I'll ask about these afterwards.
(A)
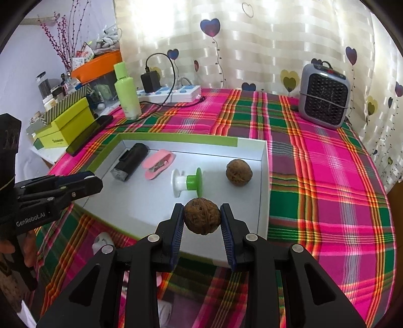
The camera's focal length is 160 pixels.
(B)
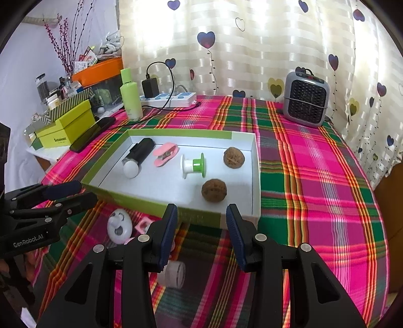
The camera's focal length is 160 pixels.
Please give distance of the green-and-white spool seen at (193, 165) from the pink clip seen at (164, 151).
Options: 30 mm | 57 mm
57 mm
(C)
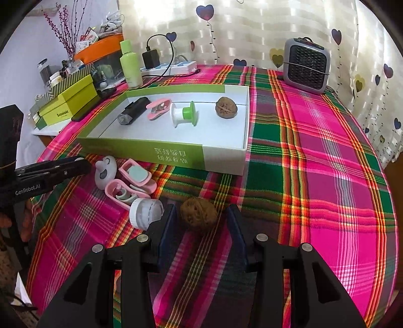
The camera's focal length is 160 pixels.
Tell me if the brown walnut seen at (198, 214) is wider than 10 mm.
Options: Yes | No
Yes
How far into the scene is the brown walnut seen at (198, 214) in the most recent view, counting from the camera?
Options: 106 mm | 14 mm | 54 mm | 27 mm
106 mm
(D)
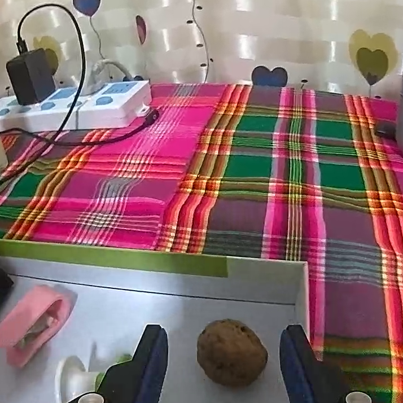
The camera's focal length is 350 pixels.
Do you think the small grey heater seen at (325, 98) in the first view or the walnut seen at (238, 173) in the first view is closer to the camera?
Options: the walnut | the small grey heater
the walnut
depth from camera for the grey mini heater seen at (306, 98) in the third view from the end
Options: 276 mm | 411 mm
276 mm
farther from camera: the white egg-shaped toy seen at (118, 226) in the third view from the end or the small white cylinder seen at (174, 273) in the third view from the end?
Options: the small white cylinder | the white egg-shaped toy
the white egg-shaped toy
